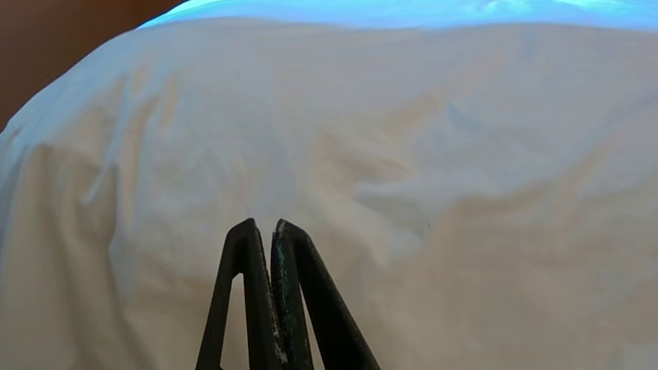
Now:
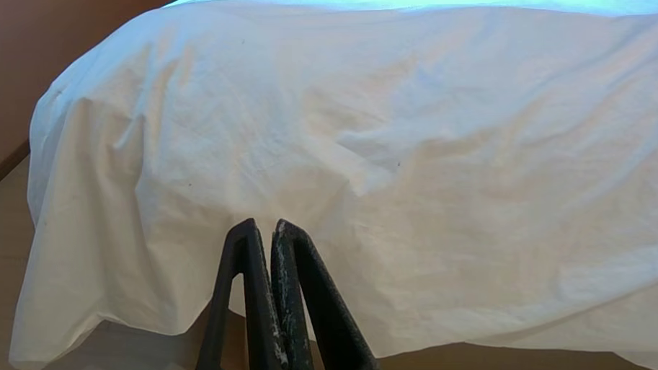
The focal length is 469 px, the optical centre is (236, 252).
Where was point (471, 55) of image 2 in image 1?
[511, 87]
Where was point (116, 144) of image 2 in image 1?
[84, 198]
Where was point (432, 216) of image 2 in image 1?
[467, 287]
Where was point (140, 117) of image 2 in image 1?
[113, 166]
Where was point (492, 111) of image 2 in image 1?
[542, 160]
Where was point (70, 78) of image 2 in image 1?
[31, 116]
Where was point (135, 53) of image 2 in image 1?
[106, 87]
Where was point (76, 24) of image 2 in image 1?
[64, 32]
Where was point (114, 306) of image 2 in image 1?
out of view
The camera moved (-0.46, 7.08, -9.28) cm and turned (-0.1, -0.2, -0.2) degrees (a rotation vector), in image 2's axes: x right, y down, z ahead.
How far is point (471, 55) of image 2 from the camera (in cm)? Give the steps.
Match in image 1: (511, 87)
Lens distortion: small
Corrected for the turn = (511, 87) rotated by (0.1, 0.2, 0.2) degrees = (514, 87)
Shift in x = 514 - 471 = 43 px
Pixels from centre = 514 - 236 = 278 px
Depth = (focal length * move right - pixels from centre * move ahead) / shift = (469 * (-0.46) - 278 * (-9.28)) / 43 = (-215.74 - (-2579.84)) / 43 = 2364.1 / 43 = 55.0 cm
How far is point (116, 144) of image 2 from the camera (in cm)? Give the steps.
Match in image 1: (84, 198)
Lens distortion: small
Corrected for the turn = (84, 198) rotated by (0.1, 0.2, 0.2) degrees = (86, 197)
Shift in y = 197 - 144 = 53 px
Pixels from centre = 197 - 252 = -55 px
Depth = (focal length * move down - pixels from centre * move ahead) / shift = (469 * 7.08 - (-55) * (-9.28)) / 53 = (3320.52 - 510.4) / 53 = 2810.12 / 53 = 53.0 cm
